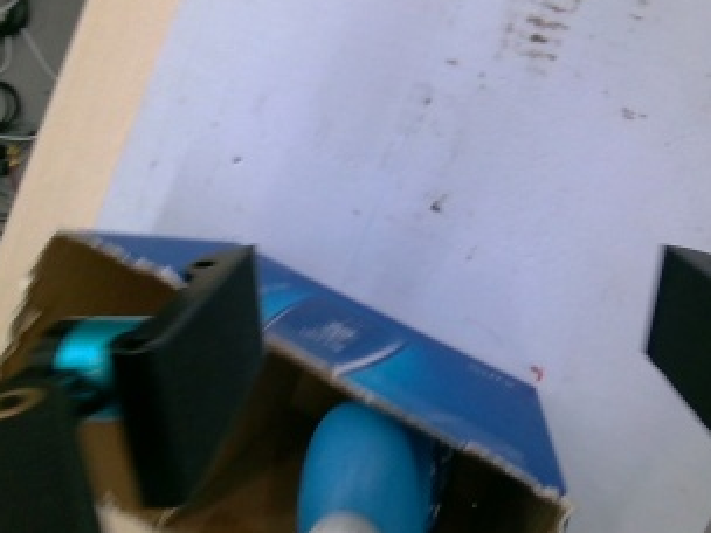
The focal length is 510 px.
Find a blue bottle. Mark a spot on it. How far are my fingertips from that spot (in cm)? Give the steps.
Where the fingertips would meet: at (455, 298), depth ≈ 11.4 cm
Blue bottle: at (368, 471), depth ≈ 21.0 cm
Ahead = object depth - fingertip depth = 21.0 - 11.4 = 9.6 cm
Right of the fingertips ≈ -2.8 cm
Down from the fingertips ≈ 7.8 cm
Distance = sqrt(ahead^2 + right^2 + down^2) = sqrt(9.6^2 + (-2.8)^2 + 7.8^2) = 12.7 cm
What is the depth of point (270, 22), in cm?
36.8
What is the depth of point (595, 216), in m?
0.34
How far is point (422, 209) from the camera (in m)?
0.36
